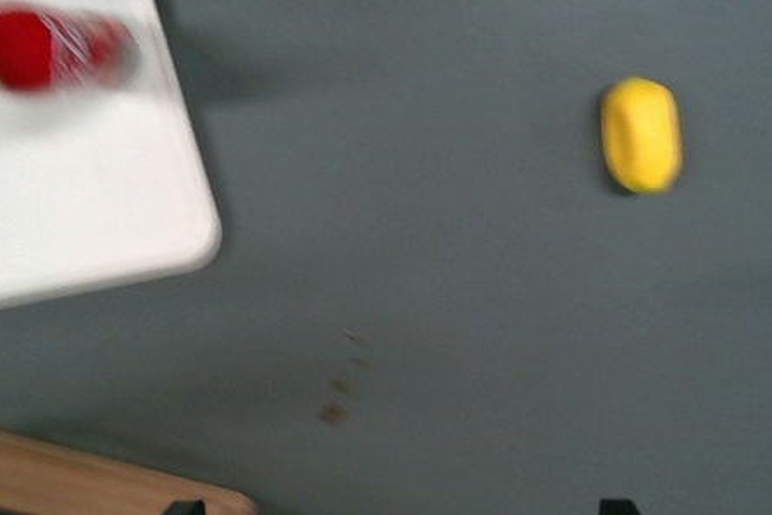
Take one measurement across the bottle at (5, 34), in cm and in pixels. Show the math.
Actual span ≈ 4.1 cm
Edge pixels: (5, 4), (5, 88)
Span in pixels = 88 - 4 = 84 px
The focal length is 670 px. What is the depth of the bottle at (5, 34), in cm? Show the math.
Depth = focal length * actual span / span in pixels = 670 * 4.1 / 84 = 32.7 cm
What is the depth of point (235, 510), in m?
0.552
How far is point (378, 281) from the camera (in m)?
0.527
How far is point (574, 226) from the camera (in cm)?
52.2
